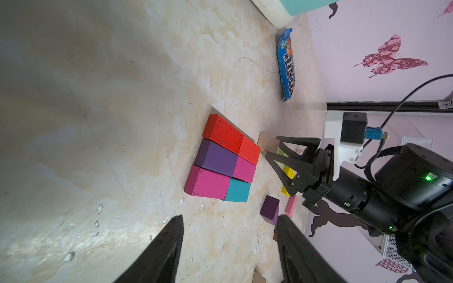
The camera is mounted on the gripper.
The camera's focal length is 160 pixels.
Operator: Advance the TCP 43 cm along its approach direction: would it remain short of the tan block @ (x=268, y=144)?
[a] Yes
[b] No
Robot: b
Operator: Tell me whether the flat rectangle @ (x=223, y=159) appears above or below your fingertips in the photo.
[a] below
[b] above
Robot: b
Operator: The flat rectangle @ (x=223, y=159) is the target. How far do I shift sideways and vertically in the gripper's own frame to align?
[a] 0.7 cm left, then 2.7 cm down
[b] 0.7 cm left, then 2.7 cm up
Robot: a
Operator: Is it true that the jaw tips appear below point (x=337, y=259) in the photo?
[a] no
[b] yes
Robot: a
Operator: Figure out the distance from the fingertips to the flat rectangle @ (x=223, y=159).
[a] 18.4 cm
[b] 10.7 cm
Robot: b
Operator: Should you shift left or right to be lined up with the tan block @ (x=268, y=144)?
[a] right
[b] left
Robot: a
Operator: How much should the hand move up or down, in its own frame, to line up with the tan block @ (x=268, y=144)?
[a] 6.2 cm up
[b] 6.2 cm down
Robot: b
